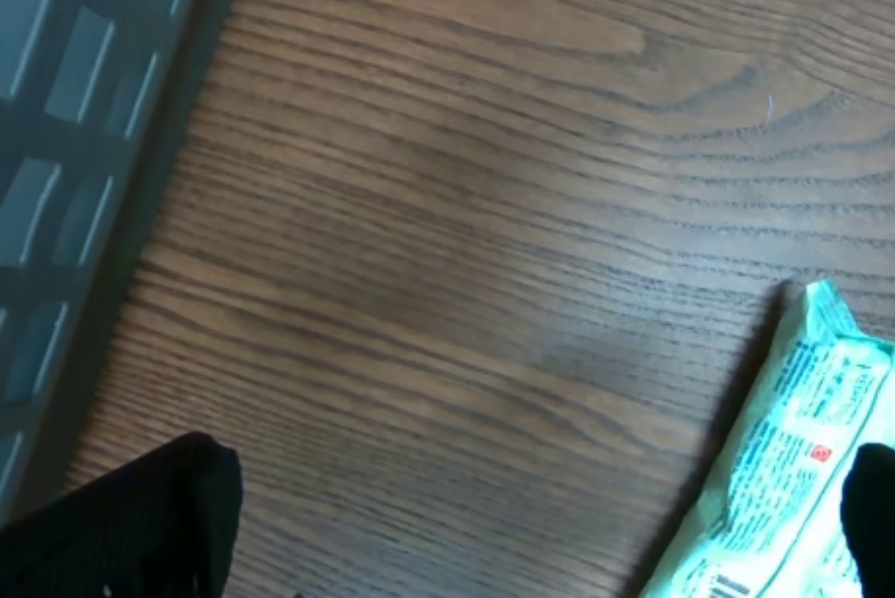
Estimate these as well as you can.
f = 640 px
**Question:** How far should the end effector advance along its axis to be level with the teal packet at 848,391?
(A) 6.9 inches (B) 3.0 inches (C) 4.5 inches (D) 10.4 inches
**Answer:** B

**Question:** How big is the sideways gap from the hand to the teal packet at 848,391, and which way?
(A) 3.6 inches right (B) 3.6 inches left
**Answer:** A

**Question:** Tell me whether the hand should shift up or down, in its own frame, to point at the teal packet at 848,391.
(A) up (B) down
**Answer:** B

